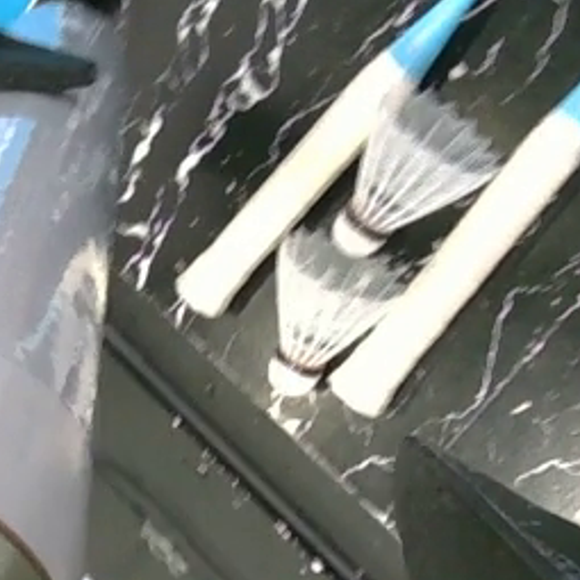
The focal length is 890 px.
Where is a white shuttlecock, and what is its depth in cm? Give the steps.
Pixel: (426, 160)
Endpoints: (373, 128), (425, 214)
Size in the image = sqrt((425 - 373)^2 + (214 - 128)^2) = 100 px
Physical size: about 4.6 cm
Depth = focal length * physical size / size in the image = 890 * 4.6 / 100 = 40.9 cm
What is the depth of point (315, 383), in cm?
45.7
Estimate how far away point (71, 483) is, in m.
0.12
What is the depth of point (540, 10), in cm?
40.7
